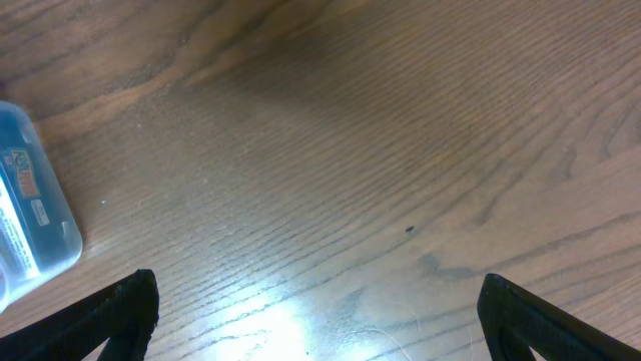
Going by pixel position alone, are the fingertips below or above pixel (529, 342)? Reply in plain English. In the photo, the fingertips are above pixel (529, 342).
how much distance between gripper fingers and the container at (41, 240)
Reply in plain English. Measured from the fingertips, the container at (41, 240) is 18.4 centimetres away.
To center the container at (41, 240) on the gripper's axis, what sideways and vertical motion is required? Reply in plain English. To line the gripper up with the container at (41, 240) in its own frame, it should move 16.0 centimetres to the left and 3.8 centimetres down.
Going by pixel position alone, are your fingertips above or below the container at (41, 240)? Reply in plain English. In the photo, the fingertips are below the container at (41, 240).
